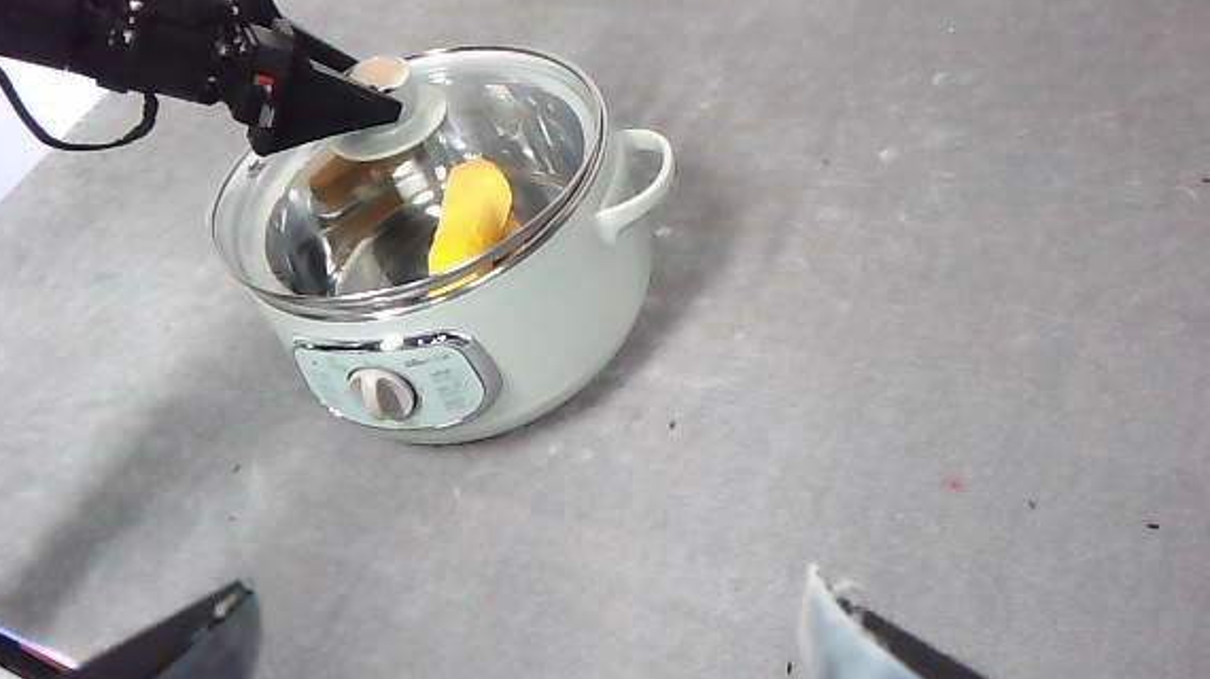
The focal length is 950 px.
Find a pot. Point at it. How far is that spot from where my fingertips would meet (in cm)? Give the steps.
Where the fingertips would meet: pixel (555, 651), depth ≈ 12.3 cm
Pot: pixel (470, 276), depth ≈ 48.6 cm
Forward = object depth - fingertip depth = 48.6 - 12.3 = 36.3 cm
Right of the fingertips ≈ -4.1 cm
Down from the fingertips ≈ -10.3 cm
Straight-line distance = sqrt(forward^2 + right^2 + down^2) = sqrt(36.3^2 + (-4.1)^2 + (-10.3)^2) = 38.0 cm
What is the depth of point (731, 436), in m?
0.55
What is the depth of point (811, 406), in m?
0.55
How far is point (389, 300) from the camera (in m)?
0.49
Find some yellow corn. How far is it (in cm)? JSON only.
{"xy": [470, 213], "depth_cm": 60.4}
